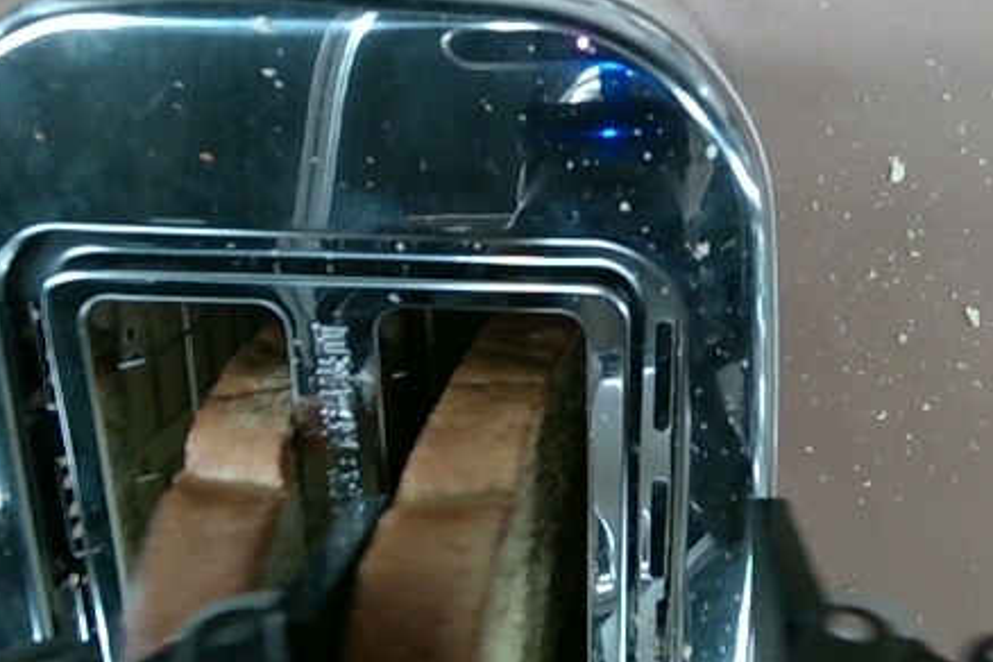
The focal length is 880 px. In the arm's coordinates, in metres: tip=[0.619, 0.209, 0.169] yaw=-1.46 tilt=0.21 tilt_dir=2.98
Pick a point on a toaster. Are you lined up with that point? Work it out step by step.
Toaster: at (345, 148)
Spot straight below the gripper: (568, 534)
Error right in the picture: about -0.032 m
Error up in the picture: about 0.075 m
Picture right, in the arm's axes = (cos(yaw), sin(yaw)) = (cos(-1.46), sin(-1.46)) = (0.111, -0.994)
Picture up, in the arm's axes = (-sin(yaw), cos(yaw)) = (0.994, 0.111)
Move = error right * picture right + error up * picture up = -0.032 * (0.111, -0.994) + 0.075 * (0.994, 0.111) = (0.071, 0.040) m
Goal = tip + move = (0.619, 0.209) + (0.071, 0.040) = (0.690, 0.249) m
Length of the move = sqrt(0.071^2 + 0.040^2) = 0.081 m
Lined up (within 0.02 m)? 0.081 >= 0.02, so no
